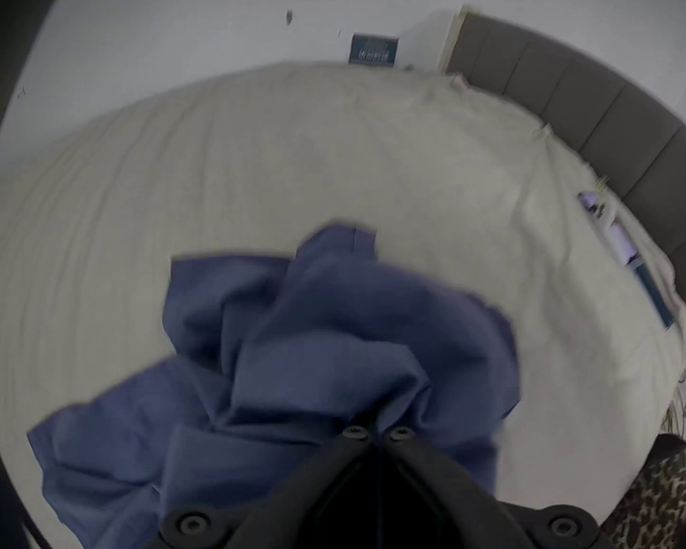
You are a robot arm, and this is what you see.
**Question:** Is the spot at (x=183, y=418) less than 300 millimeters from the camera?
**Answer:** Yes.

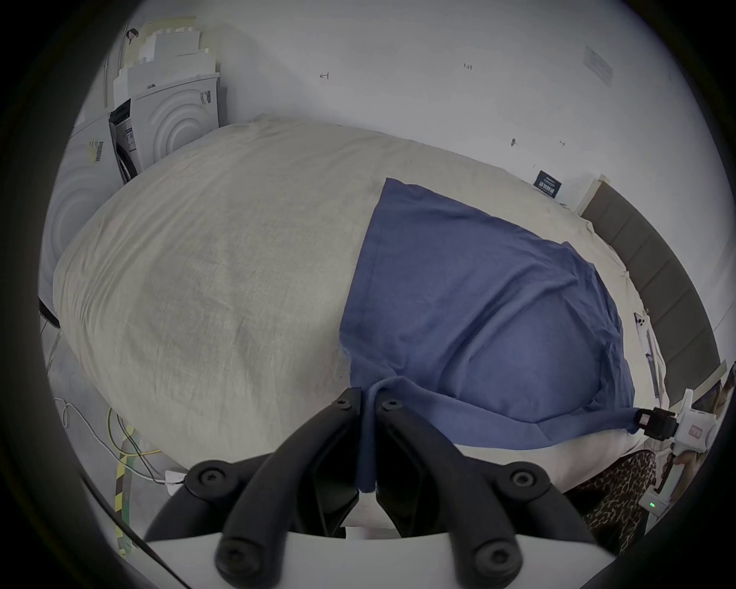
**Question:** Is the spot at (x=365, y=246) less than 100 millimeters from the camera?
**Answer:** No.

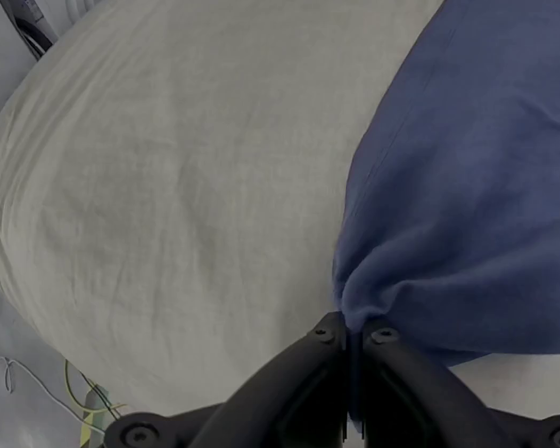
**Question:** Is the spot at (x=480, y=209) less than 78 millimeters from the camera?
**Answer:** No.

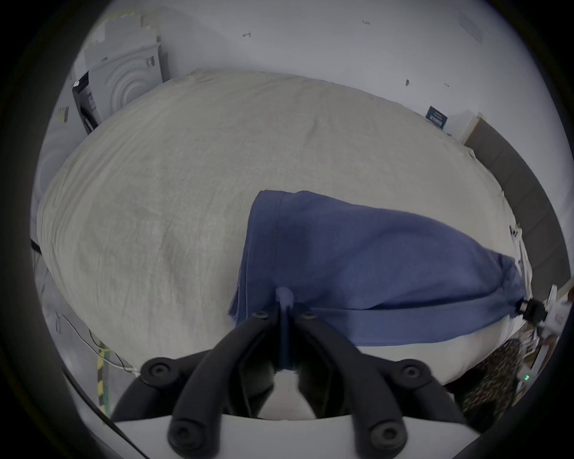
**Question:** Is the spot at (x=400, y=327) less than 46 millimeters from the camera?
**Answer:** No.

